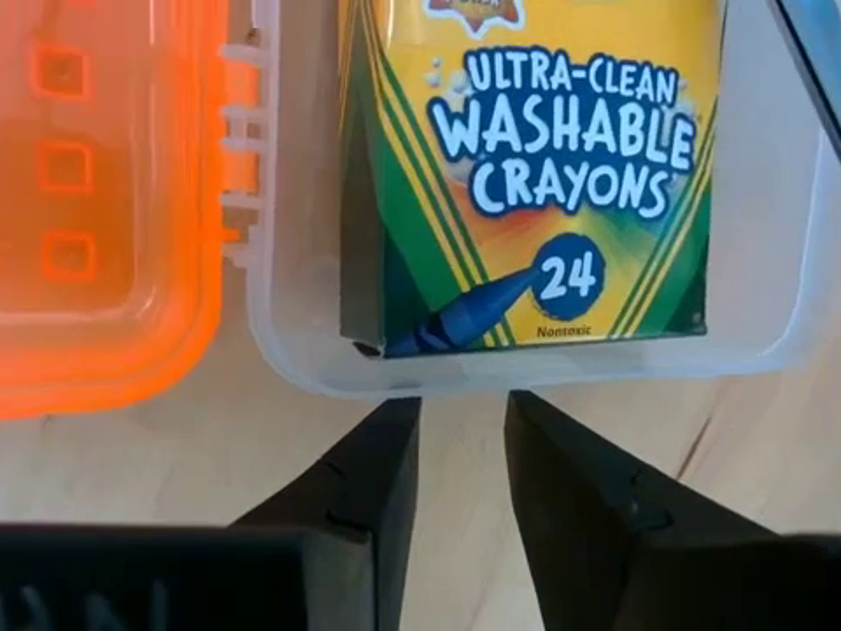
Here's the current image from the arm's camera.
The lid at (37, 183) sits 9.1 centimeters from the gripper's fingertips.
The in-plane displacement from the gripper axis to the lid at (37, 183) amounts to 7.9 centimeters to the left and 4.4 centimeters up.
